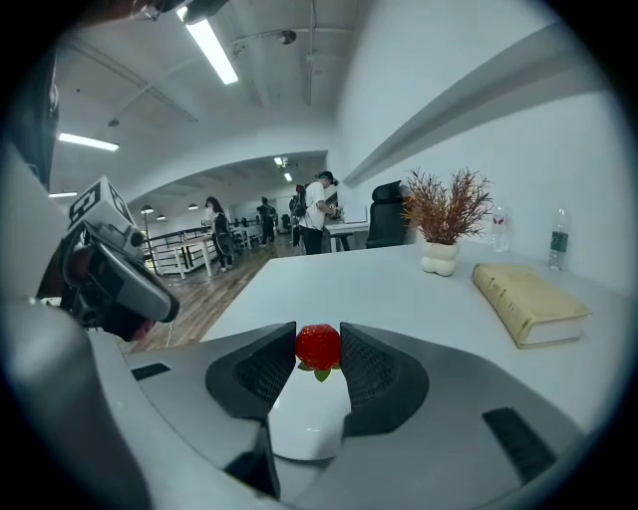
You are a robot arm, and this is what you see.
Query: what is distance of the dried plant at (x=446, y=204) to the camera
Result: 283mm
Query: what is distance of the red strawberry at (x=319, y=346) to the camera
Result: 96mm
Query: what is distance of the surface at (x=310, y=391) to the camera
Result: 114mm
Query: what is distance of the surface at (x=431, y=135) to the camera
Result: 667mm
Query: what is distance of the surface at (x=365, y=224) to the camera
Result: 1807mm
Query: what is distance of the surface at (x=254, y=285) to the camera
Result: 386mm
